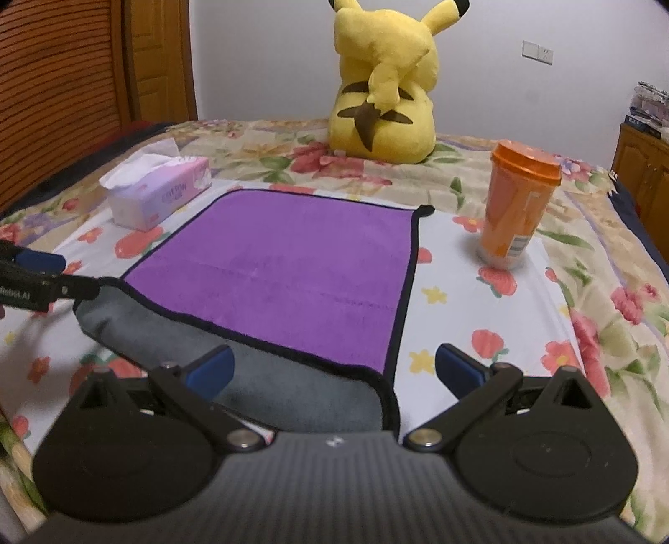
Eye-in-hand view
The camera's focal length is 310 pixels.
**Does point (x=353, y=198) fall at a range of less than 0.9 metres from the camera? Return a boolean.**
True

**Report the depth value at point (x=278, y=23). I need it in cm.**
It's roughly 125.2 centimetres from the lens.

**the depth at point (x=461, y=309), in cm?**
27.4 centimetres.

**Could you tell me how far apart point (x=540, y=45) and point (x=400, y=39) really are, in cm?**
123.8 centimetres

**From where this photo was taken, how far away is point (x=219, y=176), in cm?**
I'd say 57.5 centimetres.

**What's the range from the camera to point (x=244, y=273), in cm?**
30.2 centimetres.

